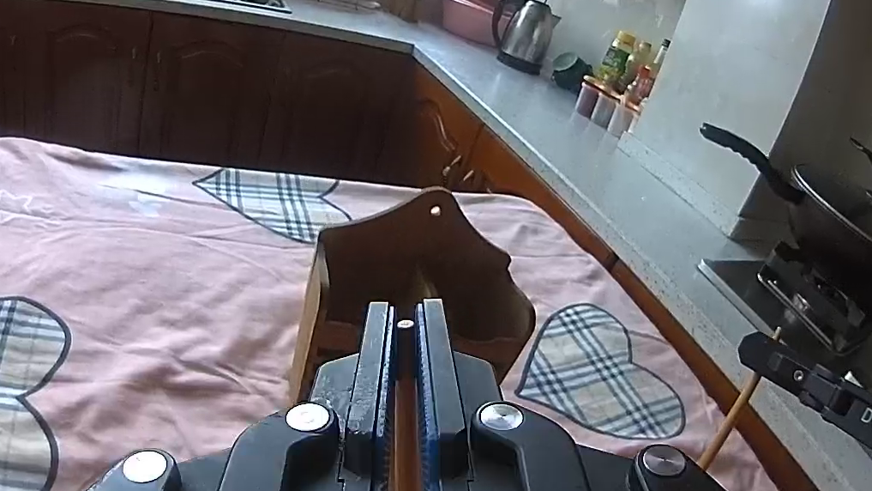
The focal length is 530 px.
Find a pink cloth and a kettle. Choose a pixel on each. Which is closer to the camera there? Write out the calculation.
Pink cloth: at (174, 297), depth ≈ 42.9 cm
Kettle: at (532, 21), depth ≈ 154.2 cm
Depths: 42.9 < 154.2
Closer: pink cloth
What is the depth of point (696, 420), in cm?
45.3
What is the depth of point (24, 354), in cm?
31.3
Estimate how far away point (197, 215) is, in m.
0.546
